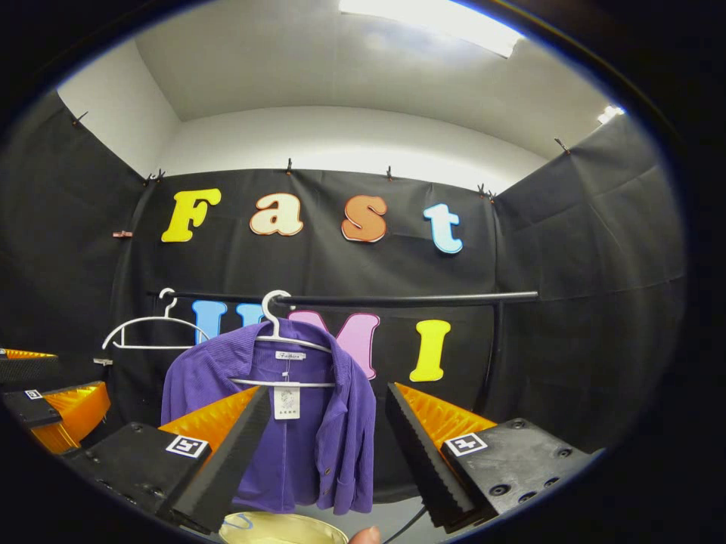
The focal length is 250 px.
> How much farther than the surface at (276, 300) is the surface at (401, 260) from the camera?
Close to 619 millimetres.
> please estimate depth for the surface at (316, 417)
The camera is 382 millimetres from the surface at (316, 417).
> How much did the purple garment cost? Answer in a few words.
Can't tell from the photo.
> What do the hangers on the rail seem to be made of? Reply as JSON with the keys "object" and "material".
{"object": "hangers", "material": "plastic"}
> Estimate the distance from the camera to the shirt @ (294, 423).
About 365 millimetres.
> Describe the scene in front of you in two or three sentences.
A purple garment with a tag hangs in front of a black cloth backdrop, near a dark horizontal rail. Large colourful letters are fixed to the backdrop, with the top row spelling "Fast". Black and orange gripper jaws with square markers reach in from below, and there is a cream-coloured container at the bottom.
